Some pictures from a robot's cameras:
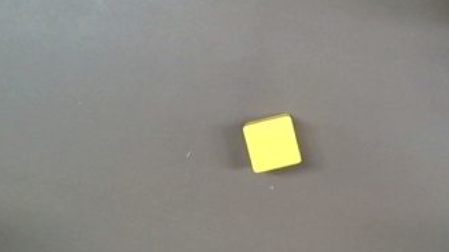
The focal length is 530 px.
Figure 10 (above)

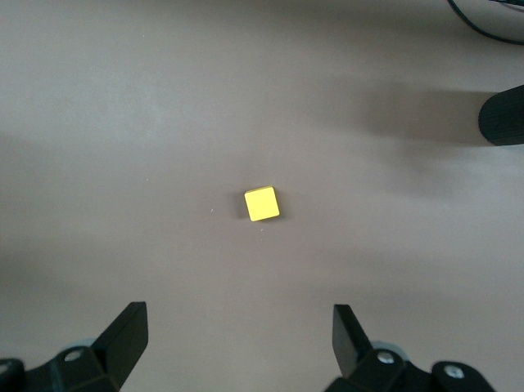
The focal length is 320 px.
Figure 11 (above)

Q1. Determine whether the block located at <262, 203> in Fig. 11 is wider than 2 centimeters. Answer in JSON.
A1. {"answer": true}

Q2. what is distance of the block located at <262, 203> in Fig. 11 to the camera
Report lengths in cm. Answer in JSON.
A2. {"answer_cm": 53.8}

